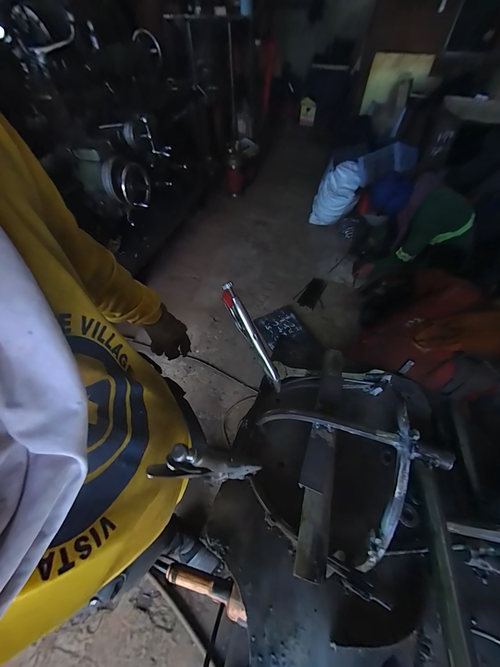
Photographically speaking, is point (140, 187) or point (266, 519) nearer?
point (266, 519)

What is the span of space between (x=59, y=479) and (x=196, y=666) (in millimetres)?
1133

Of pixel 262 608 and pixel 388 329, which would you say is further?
pixel 388 329

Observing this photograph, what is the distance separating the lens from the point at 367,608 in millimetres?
294

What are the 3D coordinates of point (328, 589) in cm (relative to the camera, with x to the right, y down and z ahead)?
(9.0, 29.1, 30.3)

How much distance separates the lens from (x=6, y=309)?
0.428ft

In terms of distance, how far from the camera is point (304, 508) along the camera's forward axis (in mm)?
312

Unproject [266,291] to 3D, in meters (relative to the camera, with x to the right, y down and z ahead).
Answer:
(0.113, -0.294, 1.851)

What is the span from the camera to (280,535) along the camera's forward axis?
1.091ft

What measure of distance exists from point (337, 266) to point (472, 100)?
1.241 metres

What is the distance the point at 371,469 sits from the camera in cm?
37.7

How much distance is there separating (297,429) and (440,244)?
1658mm

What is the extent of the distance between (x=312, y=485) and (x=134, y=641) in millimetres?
1070

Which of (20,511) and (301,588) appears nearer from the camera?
(20,511)

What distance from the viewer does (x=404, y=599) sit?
298mm

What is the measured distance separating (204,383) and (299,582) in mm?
1133

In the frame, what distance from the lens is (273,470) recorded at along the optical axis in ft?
1.251

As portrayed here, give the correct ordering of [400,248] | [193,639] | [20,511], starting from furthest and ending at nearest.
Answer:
1. [400,248]
2. [193,639]
3. [20,511]

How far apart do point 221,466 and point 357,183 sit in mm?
2483

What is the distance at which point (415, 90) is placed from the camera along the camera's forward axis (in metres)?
1.995

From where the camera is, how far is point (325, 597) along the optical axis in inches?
11.78

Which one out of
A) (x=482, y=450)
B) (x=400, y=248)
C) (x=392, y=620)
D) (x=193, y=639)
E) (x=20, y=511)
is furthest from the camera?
(x=400, y=248)

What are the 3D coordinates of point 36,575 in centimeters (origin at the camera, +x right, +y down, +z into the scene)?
(-13.0, 14.7, 16.2)
